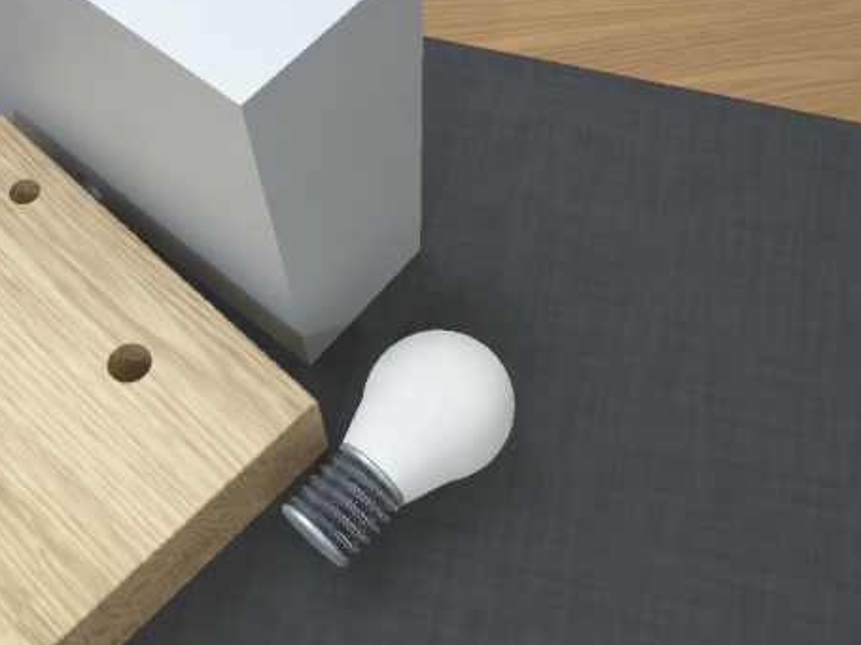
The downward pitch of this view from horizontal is 63 degrees.
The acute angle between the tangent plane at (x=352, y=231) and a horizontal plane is 90 degrees.
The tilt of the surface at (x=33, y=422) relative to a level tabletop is 0 degrees.
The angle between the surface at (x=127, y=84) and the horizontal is 90 degrees.
